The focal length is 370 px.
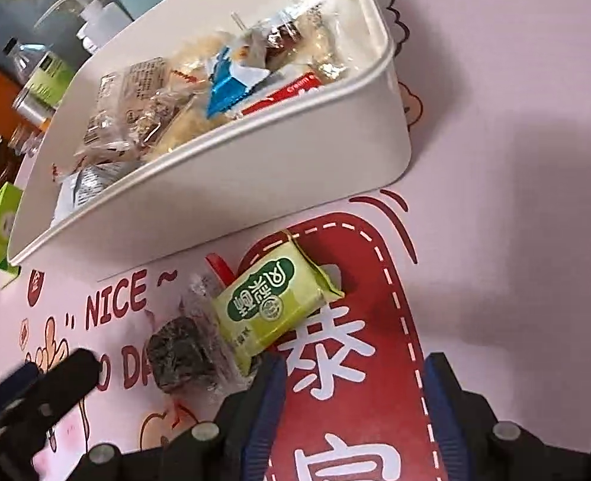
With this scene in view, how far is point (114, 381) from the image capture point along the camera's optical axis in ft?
0.795

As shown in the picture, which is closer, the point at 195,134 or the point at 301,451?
the point at 301,451

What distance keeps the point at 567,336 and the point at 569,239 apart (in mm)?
49

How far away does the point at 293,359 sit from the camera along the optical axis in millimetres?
183

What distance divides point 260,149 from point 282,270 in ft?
0.210

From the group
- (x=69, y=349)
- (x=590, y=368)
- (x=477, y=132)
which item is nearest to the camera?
(x=590, y=368)

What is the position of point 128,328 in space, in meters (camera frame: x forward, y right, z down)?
(0.252, -0.130, 0.064)

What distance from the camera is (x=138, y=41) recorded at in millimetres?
318

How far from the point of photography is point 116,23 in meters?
0.413

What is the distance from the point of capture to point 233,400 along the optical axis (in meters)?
0.094

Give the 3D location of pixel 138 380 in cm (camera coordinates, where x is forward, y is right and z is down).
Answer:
(23.0, -11.7, 9.7)

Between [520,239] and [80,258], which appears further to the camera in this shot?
[80,258]

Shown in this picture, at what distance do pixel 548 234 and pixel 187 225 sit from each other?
19.9cm

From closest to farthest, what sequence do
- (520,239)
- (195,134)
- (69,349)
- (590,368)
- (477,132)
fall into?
(590,368) < (520,239) < (477,132) < (195,134) < (69,349)

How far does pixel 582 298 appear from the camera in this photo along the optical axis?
0.417 ft

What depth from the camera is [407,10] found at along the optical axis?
252 millimetres

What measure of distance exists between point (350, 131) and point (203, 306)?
136 millimetres

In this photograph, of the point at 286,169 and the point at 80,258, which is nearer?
the point at 286,169

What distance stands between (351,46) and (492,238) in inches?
6.35

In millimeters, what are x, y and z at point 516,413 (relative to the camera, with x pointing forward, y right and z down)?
(124, 95, 76)

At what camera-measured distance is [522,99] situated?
178mm

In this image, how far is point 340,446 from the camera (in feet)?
0.508

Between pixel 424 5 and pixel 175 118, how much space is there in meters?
0.223
